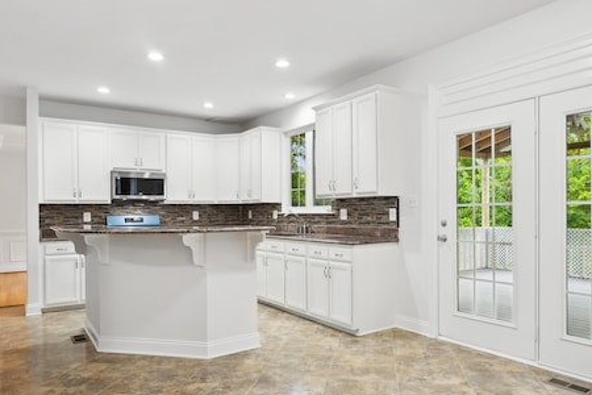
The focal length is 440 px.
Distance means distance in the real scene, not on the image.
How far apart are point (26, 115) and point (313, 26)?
3768 millimetres

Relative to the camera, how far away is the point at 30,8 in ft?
10.9

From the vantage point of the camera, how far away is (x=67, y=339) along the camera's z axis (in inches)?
163

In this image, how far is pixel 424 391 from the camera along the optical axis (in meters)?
2.79

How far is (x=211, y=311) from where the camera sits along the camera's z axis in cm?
356

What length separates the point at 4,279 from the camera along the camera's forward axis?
767 cm

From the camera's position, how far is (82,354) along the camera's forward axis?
11.9 ft

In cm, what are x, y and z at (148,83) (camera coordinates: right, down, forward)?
(-170, -130, 518)

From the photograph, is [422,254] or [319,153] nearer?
[422,254]

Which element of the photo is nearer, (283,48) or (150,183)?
(283,48)

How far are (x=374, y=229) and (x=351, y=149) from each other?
35.8 inches

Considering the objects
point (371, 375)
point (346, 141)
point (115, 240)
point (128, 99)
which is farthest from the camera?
point (128, 99)

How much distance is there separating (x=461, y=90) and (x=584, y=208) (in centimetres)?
143

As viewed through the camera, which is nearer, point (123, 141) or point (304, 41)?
point (304, 41)

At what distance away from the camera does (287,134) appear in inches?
251

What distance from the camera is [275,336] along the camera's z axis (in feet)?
13.5

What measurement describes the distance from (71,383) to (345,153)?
3.19 m

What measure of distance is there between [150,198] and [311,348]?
3455mm

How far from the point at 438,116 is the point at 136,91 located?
3605 mm

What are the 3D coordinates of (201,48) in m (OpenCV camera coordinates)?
(-0.85, -1.35, 4.11)

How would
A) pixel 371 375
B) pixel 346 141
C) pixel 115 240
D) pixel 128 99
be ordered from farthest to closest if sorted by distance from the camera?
pixel 128 99 → pixel 346 141 → pixel 115 240 → pixel 371 375

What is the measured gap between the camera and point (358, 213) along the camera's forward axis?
16.7ft

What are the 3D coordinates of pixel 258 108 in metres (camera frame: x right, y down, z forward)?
(-0.53, -1.27, 6.43)
